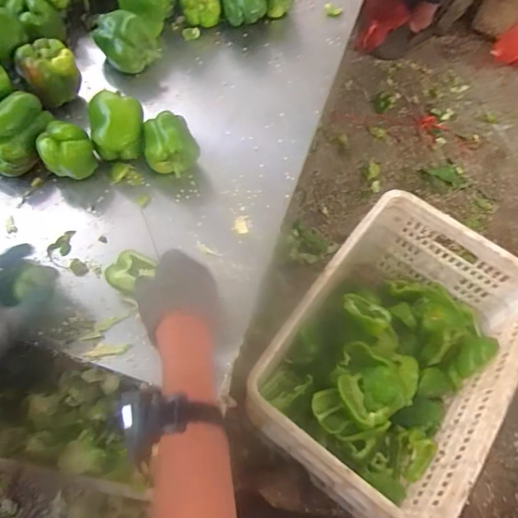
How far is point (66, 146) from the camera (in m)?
0.674
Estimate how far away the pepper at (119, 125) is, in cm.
72.7
